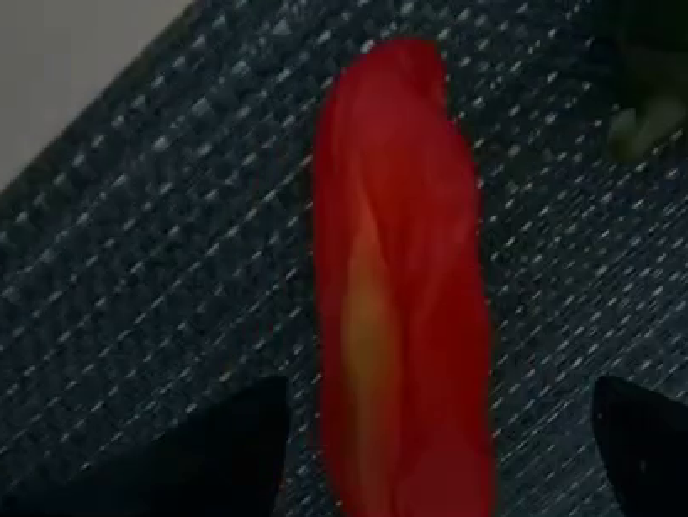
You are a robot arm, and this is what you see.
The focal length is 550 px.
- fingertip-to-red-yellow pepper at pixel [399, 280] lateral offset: left 0.4 inches
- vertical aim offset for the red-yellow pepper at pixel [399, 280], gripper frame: up 1.1 inches
